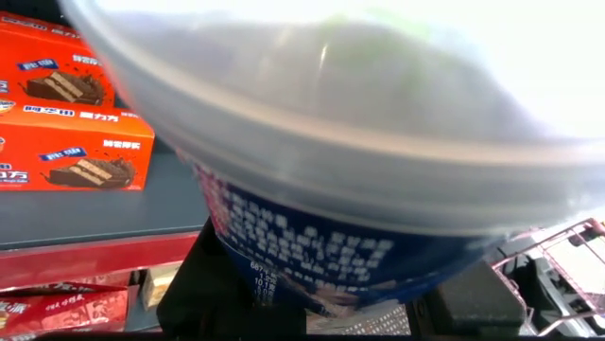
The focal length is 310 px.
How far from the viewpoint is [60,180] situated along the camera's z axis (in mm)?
328

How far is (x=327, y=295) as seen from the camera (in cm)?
6.5

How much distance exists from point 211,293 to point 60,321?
0.596 m

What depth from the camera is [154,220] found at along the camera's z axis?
14.59 inches

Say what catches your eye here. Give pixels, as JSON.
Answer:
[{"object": "wire cart", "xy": [558, 265]}]

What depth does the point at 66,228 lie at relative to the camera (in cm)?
32.1

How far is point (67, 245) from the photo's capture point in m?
0.303

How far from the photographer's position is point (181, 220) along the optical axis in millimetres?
386

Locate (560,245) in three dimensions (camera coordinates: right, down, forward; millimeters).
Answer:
(1353, 394, 1573)

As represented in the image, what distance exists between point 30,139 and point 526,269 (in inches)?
97.44

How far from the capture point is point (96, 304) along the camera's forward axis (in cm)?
53.6

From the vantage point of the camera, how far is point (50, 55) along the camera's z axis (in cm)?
34.8

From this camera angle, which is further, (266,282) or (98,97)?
(98,97)

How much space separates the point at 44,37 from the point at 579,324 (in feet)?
8.566

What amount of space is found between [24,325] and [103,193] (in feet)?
1.006

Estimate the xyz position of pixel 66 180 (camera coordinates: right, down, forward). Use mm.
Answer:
(-243, 12, 331)

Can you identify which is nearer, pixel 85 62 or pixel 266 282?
pixel 266 282

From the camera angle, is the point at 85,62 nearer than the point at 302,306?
No
